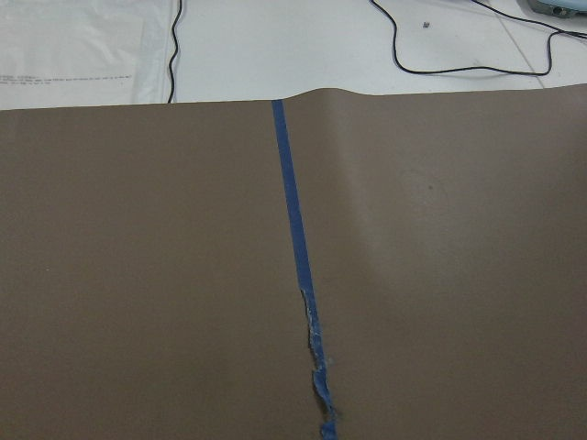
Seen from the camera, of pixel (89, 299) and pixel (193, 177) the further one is pixel (193, 177).
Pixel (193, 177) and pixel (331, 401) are 0.204 m apart.
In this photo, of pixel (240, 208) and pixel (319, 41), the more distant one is pixel (319, 41).
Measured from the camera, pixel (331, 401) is 0.270 m away.
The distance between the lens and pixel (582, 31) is 0.704 m.
